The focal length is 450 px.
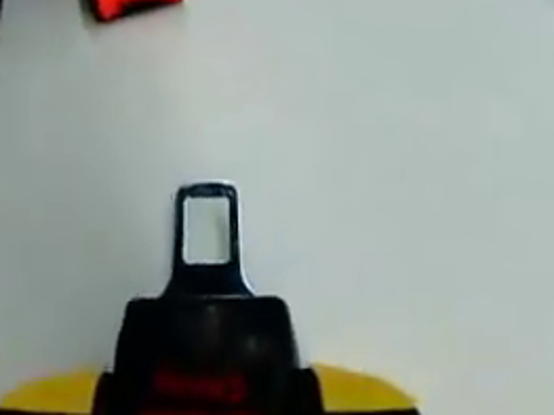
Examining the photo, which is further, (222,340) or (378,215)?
(378,215)

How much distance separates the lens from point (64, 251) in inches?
5.70

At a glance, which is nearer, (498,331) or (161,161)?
(498,331)

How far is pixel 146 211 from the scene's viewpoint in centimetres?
15.6

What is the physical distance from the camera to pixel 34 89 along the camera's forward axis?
7.12 inches

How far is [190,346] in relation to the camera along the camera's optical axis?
0.355 feet

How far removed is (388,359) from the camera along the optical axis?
0.138 m

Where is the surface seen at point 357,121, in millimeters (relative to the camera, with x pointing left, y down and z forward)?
(-35, -36, 184)

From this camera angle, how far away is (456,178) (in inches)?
6.86

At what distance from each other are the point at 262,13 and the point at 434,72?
0.093 m

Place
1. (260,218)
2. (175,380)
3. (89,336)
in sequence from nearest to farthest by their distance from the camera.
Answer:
(175,380), (89,336), (260,218)

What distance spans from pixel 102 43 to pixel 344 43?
121 mm

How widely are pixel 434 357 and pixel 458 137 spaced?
0.313ft

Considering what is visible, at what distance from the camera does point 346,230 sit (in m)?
0.159

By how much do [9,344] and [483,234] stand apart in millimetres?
178

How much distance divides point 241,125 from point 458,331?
0.116 metres

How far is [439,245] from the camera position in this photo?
0.521 ft

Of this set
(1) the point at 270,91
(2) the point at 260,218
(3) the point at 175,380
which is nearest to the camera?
(3) the point at 175,380

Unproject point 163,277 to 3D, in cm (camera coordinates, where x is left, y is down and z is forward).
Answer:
(3.8, 2.4, 14.4)

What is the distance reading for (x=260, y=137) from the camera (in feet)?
0.575

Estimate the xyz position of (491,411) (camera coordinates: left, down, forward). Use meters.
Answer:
(-0.078, 0.070, 0.130)

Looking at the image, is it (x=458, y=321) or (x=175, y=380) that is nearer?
(x=175, y=380)

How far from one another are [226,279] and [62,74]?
13.0cm
